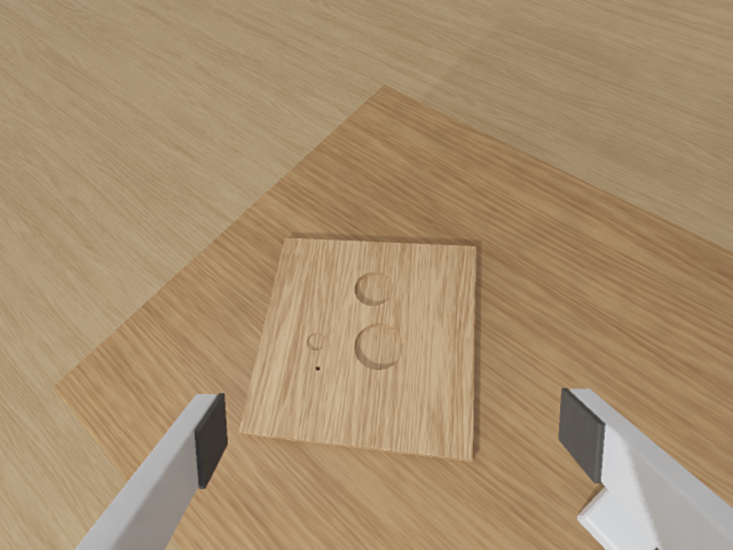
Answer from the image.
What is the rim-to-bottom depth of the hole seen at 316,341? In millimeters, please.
4 mm
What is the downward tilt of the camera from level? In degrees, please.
60°
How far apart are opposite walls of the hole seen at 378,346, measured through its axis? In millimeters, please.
44 mm
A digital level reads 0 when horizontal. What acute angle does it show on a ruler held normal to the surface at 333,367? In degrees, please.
90°
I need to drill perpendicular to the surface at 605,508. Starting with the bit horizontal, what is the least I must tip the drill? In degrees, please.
89°
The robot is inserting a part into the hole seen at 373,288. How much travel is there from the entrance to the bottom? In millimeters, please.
7 mm
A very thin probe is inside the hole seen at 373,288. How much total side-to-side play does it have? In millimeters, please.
37 mm
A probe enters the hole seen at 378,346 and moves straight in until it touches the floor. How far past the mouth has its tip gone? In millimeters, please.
7 mm
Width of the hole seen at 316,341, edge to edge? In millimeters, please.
18 mm
